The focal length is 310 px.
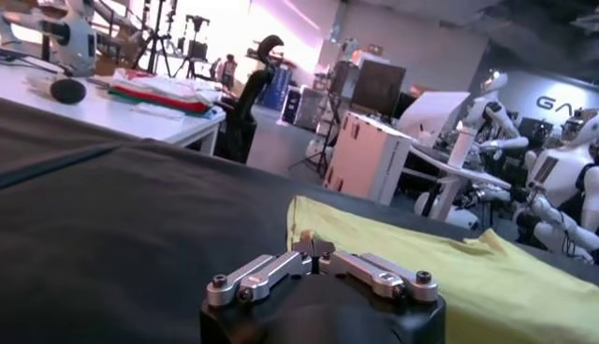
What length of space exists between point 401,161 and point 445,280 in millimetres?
900

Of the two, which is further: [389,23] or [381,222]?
[389,23]

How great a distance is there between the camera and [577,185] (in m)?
1.689

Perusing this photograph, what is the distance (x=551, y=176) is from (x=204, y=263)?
7.091ft

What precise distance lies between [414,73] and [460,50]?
3.443 ft

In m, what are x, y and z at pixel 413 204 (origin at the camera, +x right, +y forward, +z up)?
(1.305, 3.533, -0.360)

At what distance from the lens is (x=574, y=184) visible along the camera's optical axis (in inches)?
66.95

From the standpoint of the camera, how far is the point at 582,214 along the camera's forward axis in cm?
164.7

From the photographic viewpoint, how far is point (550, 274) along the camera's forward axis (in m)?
0.520

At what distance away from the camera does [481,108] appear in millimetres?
2704

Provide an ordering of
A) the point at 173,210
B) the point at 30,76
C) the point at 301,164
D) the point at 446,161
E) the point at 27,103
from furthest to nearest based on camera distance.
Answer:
the point at 301,164 → the point at 446,161 → the point at 30,76 → the point at 27,103 → the point at 173,210

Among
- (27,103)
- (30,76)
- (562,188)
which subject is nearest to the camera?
(27,103)

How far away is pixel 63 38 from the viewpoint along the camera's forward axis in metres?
2.134

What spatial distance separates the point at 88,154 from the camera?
461 mm

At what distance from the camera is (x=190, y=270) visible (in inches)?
11.63

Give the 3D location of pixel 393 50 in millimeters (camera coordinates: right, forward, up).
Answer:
(1994, 6514, 2619)

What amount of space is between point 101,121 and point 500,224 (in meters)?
4.164

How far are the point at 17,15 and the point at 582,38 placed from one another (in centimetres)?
799.5

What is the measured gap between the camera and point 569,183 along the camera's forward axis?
171.4cm

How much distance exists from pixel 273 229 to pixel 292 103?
6.412 metres

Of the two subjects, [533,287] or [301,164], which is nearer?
[533,287]

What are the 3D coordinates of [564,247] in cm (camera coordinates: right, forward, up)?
(148.1, 170.1, -41.5)

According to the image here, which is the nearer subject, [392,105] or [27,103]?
[27,103]
